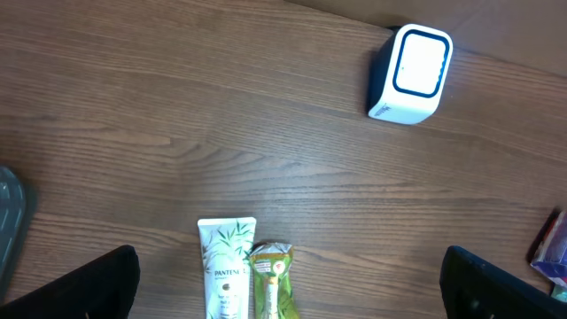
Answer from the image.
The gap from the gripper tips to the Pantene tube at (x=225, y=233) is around 300mm.
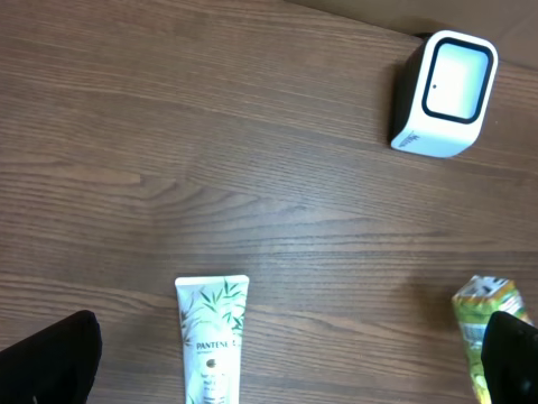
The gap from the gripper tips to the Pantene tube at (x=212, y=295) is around 305mm.
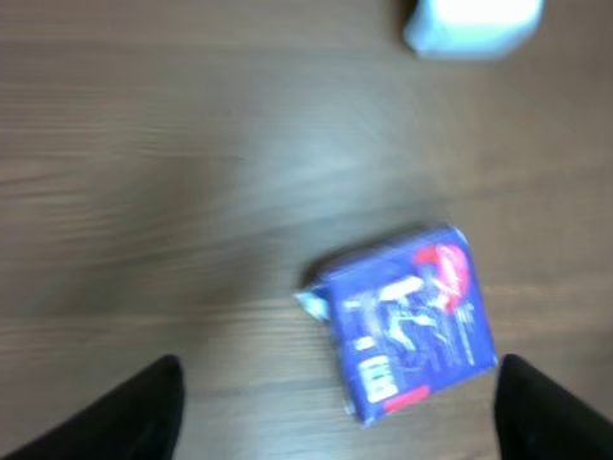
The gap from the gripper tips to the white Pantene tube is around 313mm.
